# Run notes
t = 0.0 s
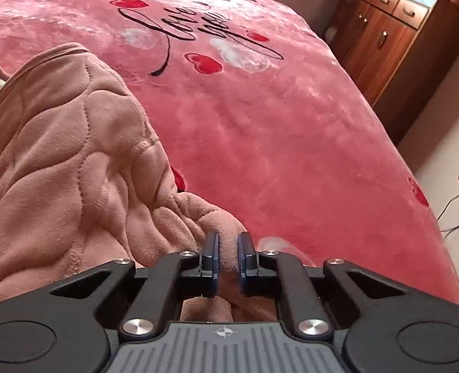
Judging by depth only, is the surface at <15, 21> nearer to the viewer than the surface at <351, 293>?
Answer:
No.
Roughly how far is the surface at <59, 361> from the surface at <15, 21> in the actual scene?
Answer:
368 mm.
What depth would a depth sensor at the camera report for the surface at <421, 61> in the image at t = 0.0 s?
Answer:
1010 mm.
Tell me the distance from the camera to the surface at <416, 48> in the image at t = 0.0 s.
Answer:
988 mm.
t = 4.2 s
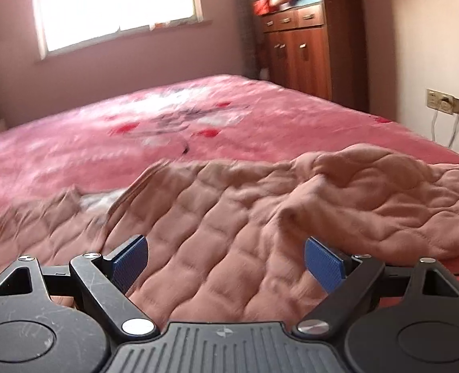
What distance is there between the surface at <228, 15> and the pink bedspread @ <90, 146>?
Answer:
1900 mm.
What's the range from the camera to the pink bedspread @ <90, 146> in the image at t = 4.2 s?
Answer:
533 mm.
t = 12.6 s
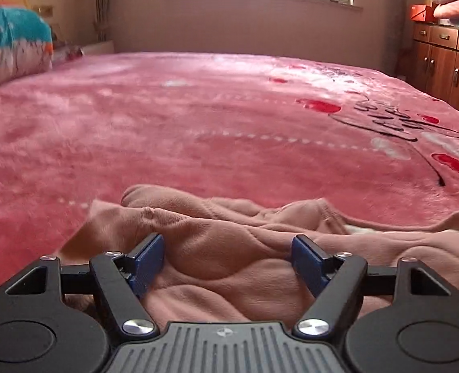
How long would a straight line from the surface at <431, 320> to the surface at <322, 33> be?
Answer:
2186 mm.
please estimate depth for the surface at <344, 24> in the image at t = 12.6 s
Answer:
1780 mm.
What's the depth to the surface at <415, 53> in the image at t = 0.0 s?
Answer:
999 mm.
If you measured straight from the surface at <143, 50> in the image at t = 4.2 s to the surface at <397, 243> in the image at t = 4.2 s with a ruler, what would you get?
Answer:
2200 mm.
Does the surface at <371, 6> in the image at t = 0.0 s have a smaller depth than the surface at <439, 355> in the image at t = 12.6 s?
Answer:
No.
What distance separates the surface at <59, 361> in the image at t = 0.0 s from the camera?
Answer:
46 mm.
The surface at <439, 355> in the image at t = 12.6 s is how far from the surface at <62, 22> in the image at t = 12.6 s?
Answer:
2429 mm.
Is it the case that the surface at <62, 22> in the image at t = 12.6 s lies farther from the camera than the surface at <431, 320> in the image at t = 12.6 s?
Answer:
Yes.
